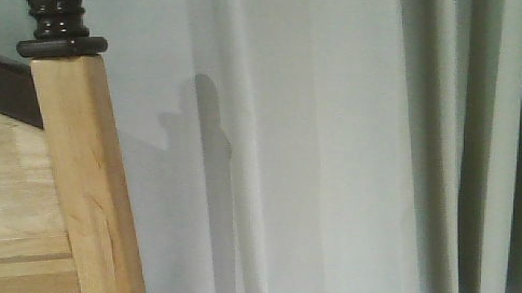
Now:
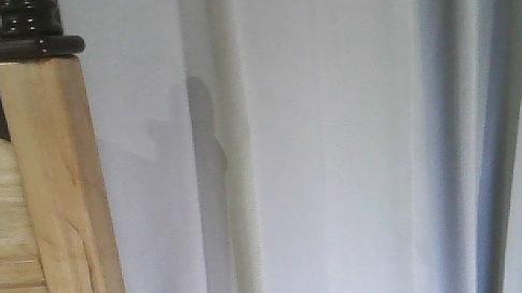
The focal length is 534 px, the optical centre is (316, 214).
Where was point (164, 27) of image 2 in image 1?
[175, 28]
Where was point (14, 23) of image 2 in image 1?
[48, 26]
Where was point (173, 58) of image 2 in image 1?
[182, 56]
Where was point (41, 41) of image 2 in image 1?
[72, 41]
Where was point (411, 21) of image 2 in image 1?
[396, 23]
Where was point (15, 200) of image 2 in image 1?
[46, 182]
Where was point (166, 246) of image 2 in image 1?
[176, 227]
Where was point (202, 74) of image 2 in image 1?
[209, 71]
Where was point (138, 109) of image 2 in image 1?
[151, 102]
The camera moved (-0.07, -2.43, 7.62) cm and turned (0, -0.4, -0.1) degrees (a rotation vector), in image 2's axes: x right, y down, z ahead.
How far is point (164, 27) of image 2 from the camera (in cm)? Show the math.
In image 1: (175, 28)
Lens distortion: small
Without the rotation = (175, 28) rotated by (0, 0.4, 0.1) degrees = (179, 28)
Disparity in x = 179 - 164 = 15 px
Pixels from centre = 179 - 316 = -137 px
Depth = (focal length * move right - pixels from centre * move ahead) / disparity = (534 * (-0.07) - (-137) * 7.62) / 15 = (-37.38 - (-1043.94)) / 15 = 1006.56 / 15 = 67.1 cm
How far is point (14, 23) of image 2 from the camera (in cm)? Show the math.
In image 1: (48, 26)
Lens distortion: small
Without the rotation = (48, 26) rotated by (0, 0.4, 0.1) degrees = (53, 26)
Disparity in x = 53 - 14 = 39 px
Pixels from centre = 53 - 316 = -263 px
Depth = (focal length * move right - pixels from centre * move ahead) / disparity = (534 * (-0.07) - (-263) * 7.62) / 39 = (-37.38 - (-2004.06)) / 39 = 1966.68 / 39 = 50.4 cm
